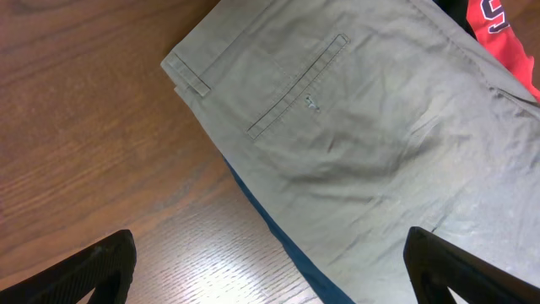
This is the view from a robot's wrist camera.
> Relative to the claw's center line in the wrist camera, how far up or down is the red garment at [486, 17]?
[a] 8.2 cm down
[b] 8.2 cm up
b
> how far left or right do the fingers have to go to be in line with the dark blue garment at [325, 291]
[a] 6.5 cm right
[b] 6.5 cm left
a
> Does the end effector have to travel left to line up with the welt pocket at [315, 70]?
[a] Yes
[b] No
b
> Teleop check: in the wrist view, should I jog up or down to line up with the dark blue garment at [325, 291], and how far?
[a] 20.3 cm down
[b] 20.3 cm up
a
> How far in front of the tool tip does the dark blue garment at [325, 291] sit along the tool axis, ignoring sideways offset?
[a] 4.0 cm
[b] 14.4 cm
[c] 27.4 cm
[d] 7.6 cm
b
> From where this photo was taken, how far away is the red garment at [486, 17]?
[a] 9.0 cm
[b] 13.7 cm
[c] 31.8 cm
[d] 20.9 cm
c
